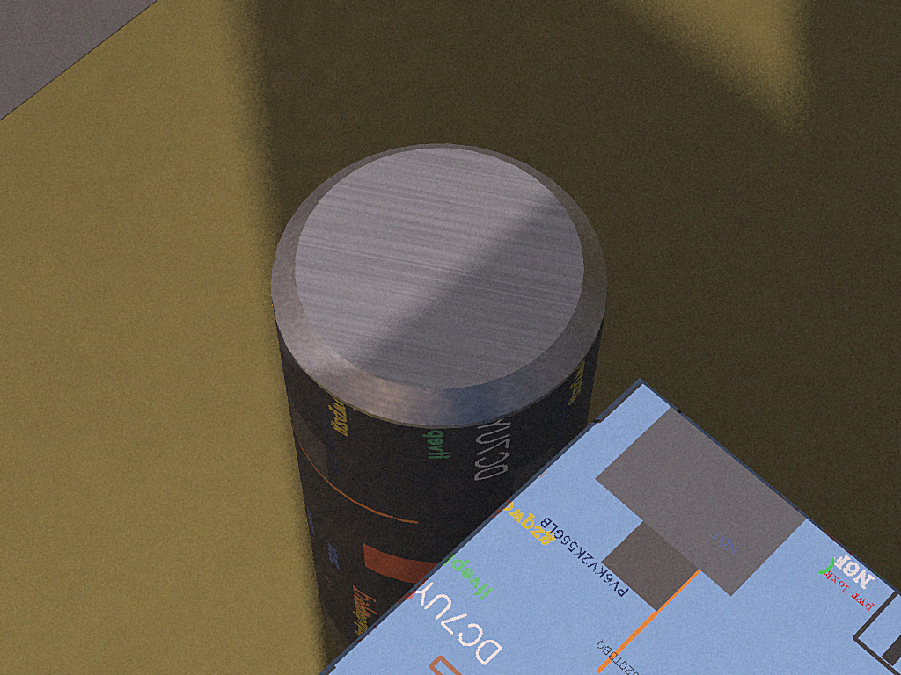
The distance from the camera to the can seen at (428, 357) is 248 millimetres.
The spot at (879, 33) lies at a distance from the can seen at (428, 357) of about 258 millimetres.
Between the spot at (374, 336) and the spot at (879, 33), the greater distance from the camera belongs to the spot at (879, 33).
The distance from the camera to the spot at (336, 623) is 345 millimetres.
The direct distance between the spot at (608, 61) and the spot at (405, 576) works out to 201 millimetres.
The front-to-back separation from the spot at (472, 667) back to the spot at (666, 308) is 222 millimetres.
